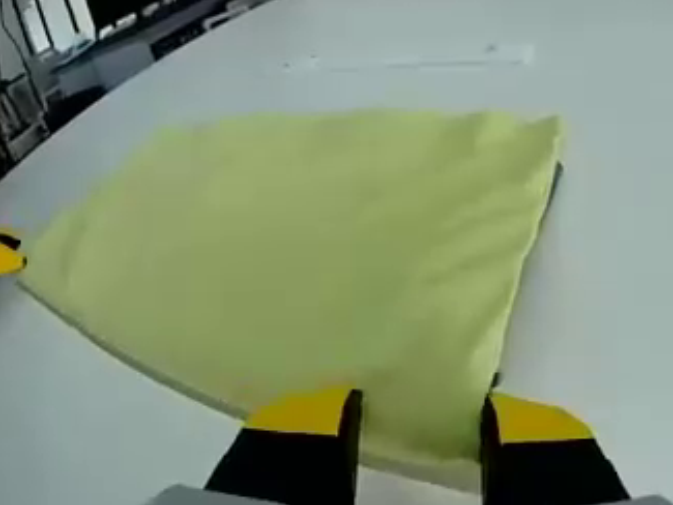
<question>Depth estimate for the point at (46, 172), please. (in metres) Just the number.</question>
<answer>0.480</answer>
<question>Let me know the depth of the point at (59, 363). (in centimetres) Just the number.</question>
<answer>20.4</answer>
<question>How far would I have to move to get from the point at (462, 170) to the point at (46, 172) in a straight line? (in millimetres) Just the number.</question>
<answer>529</answer>
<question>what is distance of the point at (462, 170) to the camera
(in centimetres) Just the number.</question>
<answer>21.0</answer>
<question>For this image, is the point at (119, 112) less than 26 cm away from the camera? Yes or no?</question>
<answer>No</answer>
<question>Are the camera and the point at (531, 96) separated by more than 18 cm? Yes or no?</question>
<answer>Yes</answer>
